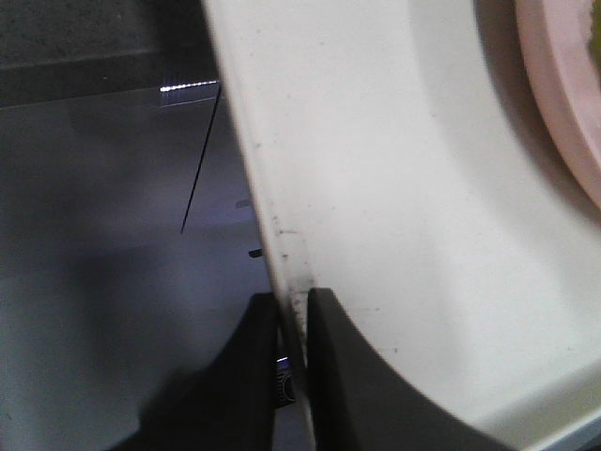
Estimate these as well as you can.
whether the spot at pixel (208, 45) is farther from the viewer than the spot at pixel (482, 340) yes
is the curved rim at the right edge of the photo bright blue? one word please pink
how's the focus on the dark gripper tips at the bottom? soft and blurry
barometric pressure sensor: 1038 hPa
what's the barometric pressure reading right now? the barometric pressure reads 1038 hPa.
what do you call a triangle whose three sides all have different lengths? a scalene triangle
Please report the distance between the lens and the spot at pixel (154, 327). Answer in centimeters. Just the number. 96.5
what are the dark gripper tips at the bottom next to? they're next to the edge of the big white surface.
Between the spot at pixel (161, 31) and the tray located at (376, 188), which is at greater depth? spot at pixel (161, 31)
